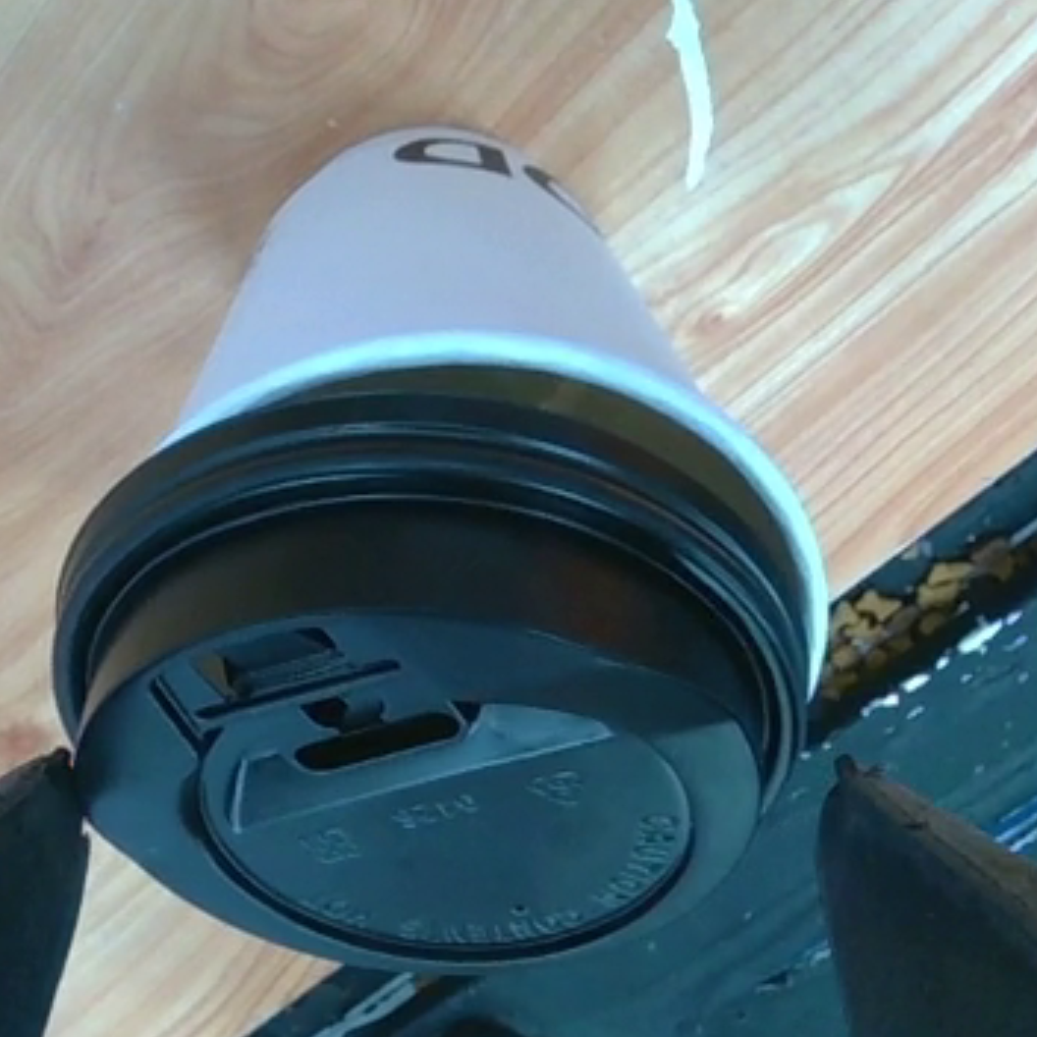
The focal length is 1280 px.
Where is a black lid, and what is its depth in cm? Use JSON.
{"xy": [434, 655], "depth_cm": 12.3}
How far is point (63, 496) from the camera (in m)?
0.26
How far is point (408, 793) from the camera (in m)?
0.14
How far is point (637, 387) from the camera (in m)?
0.13
